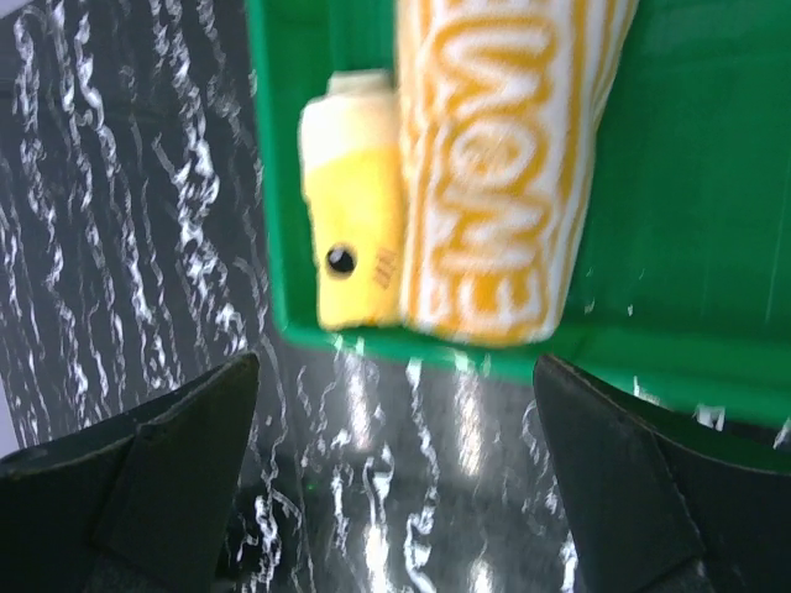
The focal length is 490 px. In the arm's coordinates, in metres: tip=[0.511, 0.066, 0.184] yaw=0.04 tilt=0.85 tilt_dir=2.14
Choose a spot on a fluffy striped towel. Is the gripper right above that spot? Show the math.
Fluffy striped towel: at (507, 80)
Spot straight below the gripper: (479, 321)
Gap right in the image ≈ 0.011 m
Gap up in the image ≈ 0.098 m
Image right, in the arm's axes = (cos(yaw), sin(yaw)) = (cos(0.04), sin(0.04)) = (0.999, 0.040)
Image up, in the arm's axes = (-sin(yaw), cos(yaw)) = (-0.040, 0.999)
Move = gap right × image right + gap up × image up = 0.011 × (0.999, 0.040) + 0.098 × (-0.040, 0.999) = (0.007, 0.098) m
Target = tip + move = (0.511, 0.066) + (0.007, 0.098) = (0.518, 0.164) m
Distance to move = √(0.007² + 0.098²) = 0.098 m
Lined up (within 0.02 m)? 0.098 ≥ 0.02, so no
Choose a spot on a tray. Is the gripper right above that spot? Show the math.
Tray: at (676, 315)
Spot straight below the gripper: (479, 321)
Gap right in the image ≈ 0.077 m
Gap up in the image ≈ -0.007 m
Image right, in the arm's axes = (cos(yaw), sin(yaw)) = (cos(0.04), sin(0.04)) = (0.999, 0.040)
Image up, in the arm's axes = (-sin(yaw), cos(yaw)) = (-0.040, 0.999)
Move = gap right × image right + gap up × image up = 0.077 × (0.999, 0.040) + (-0.007) × (-0.040, 0.999) = (0.077, -0.004) m
Target = tip + move = (0.511, 0.066) + (0.077, -0.004) = (0.588, 0.062) m
Distance to move = √(0.077² + (-0.004)²) = 0.077 m
Lined up (within 0.02 m)? 0.077 ≥ 0.02, so no
